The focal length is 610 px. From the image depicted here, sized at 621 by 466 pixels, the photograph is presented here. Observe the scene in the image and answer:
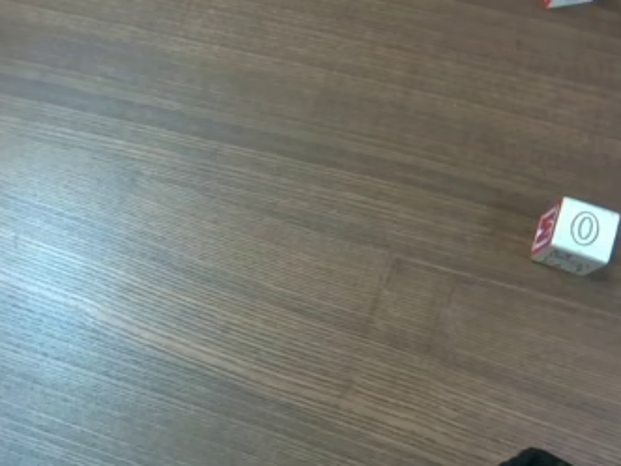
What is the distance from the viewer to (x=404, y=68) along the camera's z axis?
421mm

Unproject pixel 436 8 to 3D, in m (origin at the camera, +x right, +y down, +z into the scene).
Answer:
(0.083, -0.152, 0.439)

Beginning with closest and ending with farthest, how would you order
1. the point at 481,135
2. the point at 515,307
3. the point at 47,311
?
the point at 47,311 → the point at 515,307 → the point at 481,135

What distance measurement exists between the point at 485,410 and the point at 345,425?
0.079 m

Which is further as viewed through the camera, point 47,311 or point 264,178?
point 264,178

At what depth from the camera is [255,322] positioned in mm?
355

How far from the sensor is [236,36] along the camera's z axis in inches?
16.51

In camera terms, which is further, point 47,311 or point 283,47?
point 283,47

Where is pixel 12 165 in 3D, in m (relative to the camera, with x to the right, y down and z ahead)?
(-0.194, -0.044, 0.374)

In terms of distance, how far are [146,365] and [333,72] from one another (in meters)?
0.226

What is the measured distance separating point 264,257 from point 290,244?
0.018 m

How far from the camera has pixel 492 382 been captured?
35.7cm

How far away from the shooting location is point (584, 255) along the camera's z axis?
0.356 m

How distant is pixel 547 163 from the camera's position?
40.6cm

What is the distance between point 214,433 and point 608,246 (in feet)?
0.787

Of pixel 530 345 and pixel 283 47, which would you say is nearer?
pixel 530 345

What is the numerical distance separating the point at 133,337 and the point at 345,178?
163 millimetres

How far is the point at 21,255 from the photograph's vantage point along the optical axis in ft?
1.164

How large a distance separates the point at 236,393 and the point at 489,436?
0.141 m

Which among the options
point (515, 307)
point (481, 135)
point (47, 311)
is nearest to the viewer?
point (47, 311)

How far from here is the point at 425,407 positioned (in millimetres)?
349

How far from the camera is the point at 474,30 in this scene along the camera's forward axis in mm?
435

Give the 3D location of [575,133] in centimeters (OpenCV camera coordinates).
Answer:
(16.4, -6.2, 41.5)
